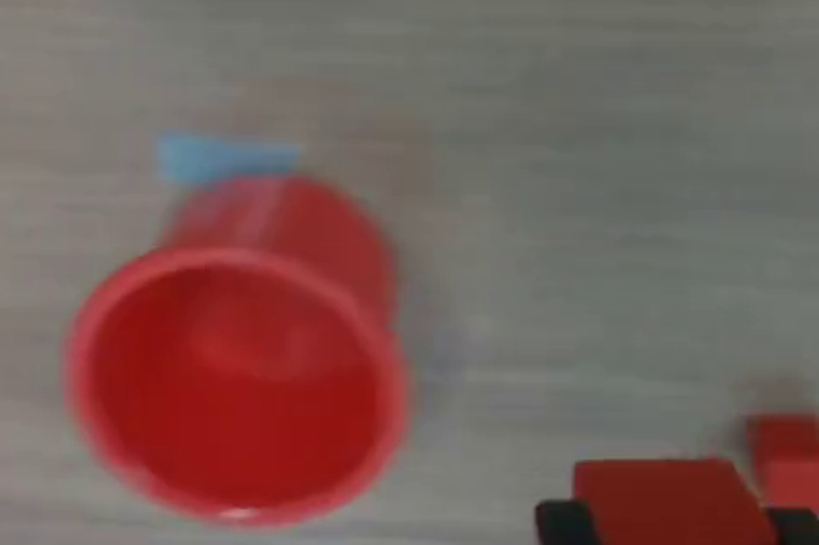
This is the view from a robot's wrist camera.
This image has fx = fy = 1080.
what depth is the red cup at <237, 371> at 38.3 centimeters
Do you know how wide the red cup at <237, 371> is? 9.1 centimeters
